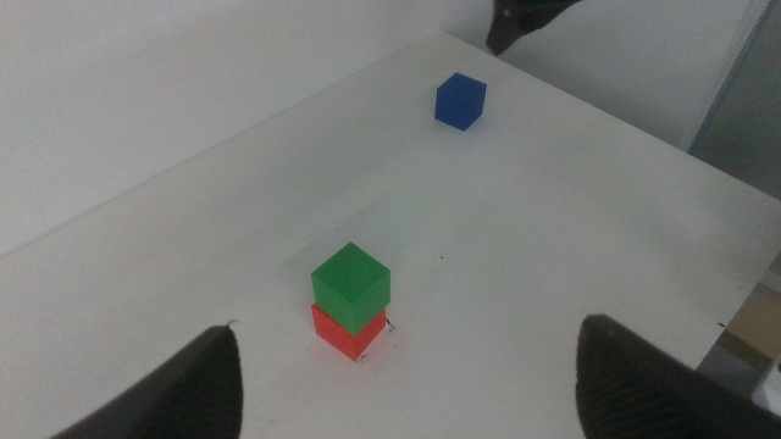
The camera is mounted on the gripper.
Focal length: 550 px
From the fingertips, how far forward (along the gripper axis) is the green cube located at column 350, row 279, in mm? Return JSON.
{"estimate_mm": 318}
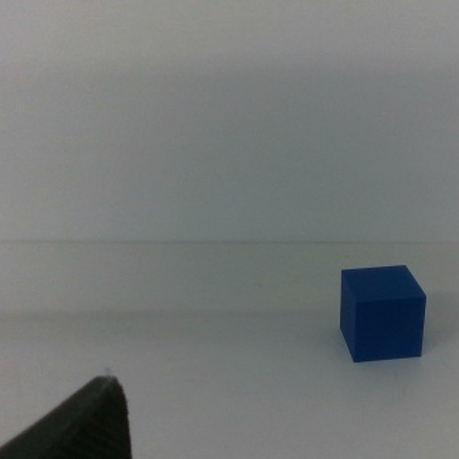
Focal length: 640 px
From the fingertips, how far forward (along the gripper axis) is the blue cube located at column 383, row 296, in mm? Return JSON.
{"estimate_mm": 303}
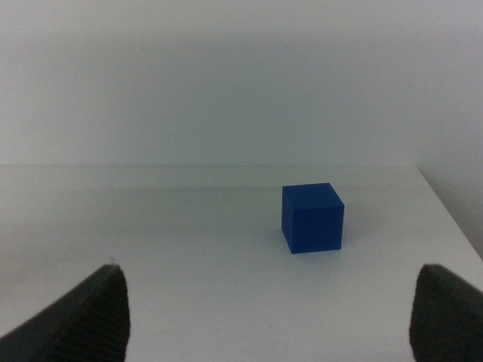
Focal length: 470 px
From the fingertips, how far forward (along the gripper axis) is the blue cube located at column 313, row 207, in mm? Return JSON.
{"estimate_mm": 302}
